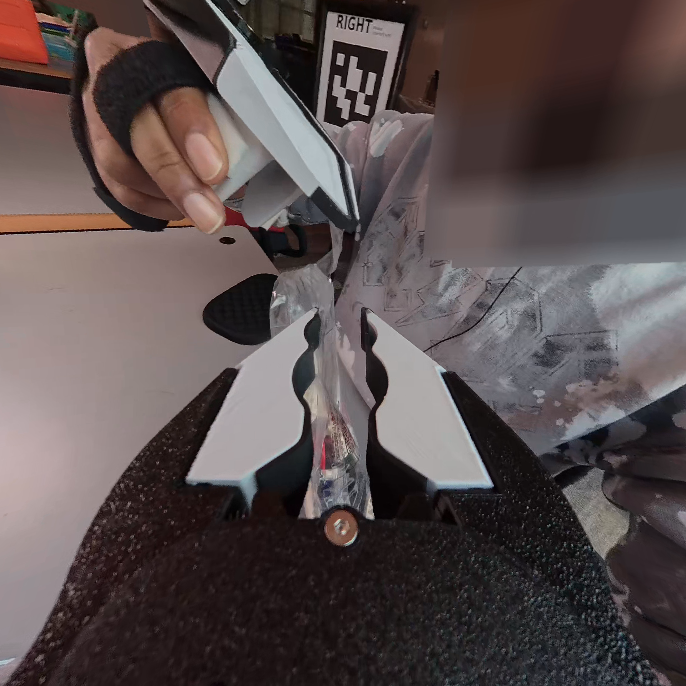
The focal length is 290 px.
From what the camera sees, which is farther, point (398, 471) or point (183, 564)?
point (398, 471)

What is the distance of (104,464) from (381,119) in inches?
20.87

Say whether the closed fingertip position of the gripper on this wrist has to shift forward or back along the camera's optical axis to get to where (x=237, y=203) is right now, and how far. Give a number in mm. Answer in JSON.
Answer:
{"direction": "forward", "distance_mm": 35}

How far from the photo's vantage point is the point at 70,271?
492mm

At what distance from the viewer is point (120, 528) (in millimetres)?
55

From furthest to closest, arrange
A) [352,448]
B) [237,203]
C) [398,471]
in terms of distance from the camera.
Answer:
[352,448] > [237,203] > [398,471]

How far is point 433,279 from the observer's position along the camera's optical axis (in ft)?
1.110

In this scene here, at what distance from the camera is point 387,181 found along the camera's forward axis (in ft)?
1.300

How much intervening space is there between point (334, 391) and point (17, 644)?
328mm

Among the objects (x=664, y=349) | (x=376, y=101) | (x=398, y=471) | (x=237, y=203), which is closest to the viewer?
(x=398, y=471)

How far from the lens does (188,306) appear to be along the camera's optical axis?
487 mm

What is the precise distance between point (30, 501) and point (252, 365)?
33.7 centimetres

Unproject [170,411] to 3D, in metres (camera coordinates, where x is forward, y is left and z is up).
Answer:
(0.352, 0.212, -0.083)

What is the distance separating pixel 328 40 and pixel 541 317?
0.813 meters

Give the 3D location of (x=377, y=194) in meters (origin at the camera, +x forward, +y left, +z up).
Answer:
(0.410, -0.050, 0.212)

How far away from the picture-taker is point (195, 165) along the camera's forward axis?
0.366 feet

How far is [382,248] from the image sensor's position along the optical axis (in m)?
0.396

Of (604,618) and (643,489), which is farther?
(643,489)

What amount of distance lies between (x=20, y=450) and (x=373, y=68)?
89.0 centimetres

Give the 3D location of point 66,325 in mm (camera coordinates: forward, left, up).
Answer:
(412, 396, 25)

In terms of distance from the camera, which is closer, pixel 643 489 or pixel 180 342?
pixel 643 489

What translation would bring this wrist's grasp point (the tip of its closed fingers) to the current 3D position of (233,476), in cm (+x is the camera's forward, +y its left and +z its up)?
(-8.9, 2.4, -4.4)

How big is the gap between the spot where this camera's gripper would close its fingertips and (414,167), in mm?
306

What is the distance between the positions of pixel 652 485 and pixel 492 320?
17.5 cm

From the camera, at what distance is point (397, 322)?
0.379 meters

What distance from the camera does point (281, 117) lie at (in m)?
0.099

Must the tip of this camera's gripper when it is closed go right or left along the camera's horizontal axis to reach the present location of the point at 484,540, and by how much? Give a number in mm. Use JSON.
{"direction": "right", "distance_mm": 25}
